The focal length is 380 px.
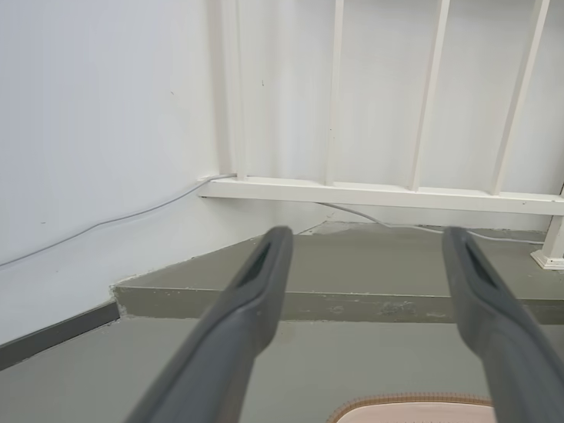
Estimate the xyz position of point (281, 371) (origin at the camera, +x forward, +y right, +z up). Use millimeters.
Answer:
(685, -1, -288)

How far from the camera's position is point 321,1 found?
0.83 meters

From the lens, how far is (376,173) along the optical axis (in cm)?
103.5

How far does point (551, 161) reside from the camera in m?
0.91

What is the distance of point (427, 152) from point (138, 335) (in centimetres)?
80.6

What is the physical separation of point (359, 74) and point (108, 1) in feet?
1.80

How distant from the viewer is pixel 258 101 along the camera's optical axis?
83.6 cm

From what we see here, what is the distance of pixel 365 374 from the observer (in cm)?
66.5

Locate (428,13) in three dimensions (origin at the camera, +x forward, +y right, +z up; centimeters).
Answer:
(84.7, 34.1, 47.1)

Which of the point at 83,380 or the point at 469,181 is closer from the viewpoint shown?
the point at 83,380

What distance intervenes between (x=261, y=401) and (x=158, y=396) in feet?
2.09

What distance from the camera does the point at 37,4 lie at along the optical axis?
1.849ft

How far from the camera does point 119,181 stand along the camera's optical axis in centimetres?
72.6

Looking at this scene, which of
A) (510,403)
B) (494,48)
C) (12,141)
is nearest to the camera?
(510,403)

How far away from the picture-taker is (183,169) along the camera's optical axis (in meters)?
0.79

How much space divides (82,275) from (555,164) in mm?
1138

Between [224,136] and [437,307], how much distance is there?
0.57m

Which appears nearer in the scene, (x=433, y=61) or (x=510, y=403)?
(x=510, y=403)

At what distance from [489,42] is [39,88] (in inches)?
36.02

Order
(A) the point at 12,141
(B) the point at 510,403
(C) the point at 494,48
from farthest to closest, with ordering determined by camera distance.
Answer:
(C) the point at 494,48
(A) the point at 12,141
(B) the point at 510,403

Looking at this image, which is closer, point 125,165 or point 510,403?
point 510,403

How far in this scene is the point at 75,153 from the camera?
66.7 cm

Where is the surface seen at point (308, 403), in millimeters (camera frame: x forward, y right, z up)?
(623, 44, -320)
